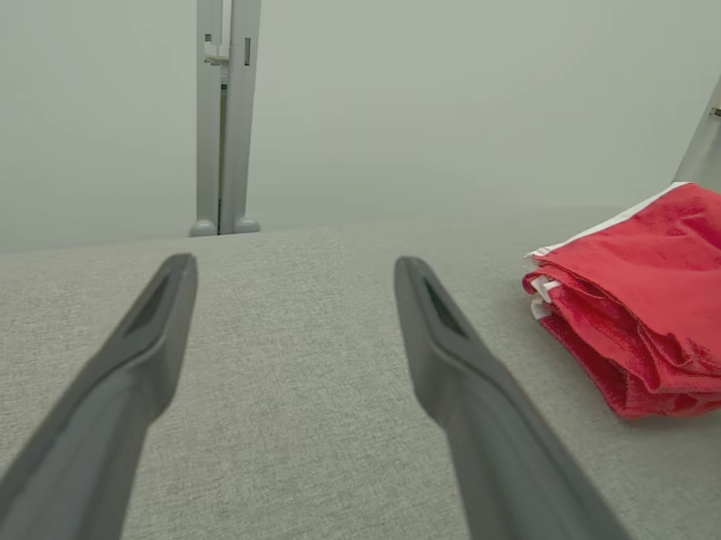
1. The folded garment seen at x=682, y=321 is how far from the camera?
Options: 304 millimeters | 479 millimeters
304 millimeters
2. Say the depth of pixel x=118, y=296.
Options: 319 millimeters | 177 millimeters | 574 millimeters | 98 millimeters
319 millimeters
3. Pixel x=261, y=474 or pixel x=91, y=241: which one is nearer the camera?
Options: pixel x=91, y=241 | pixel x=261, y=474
pixel x=261, y=474
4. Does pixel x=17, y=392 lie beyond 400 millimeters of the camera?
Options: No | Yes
No
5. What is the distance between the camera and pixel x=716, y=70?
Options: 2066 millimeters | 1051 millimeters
1051 millimeters
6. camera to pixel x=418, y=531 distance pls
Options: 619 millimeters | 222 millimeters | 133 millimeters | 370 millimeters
222 millimeters
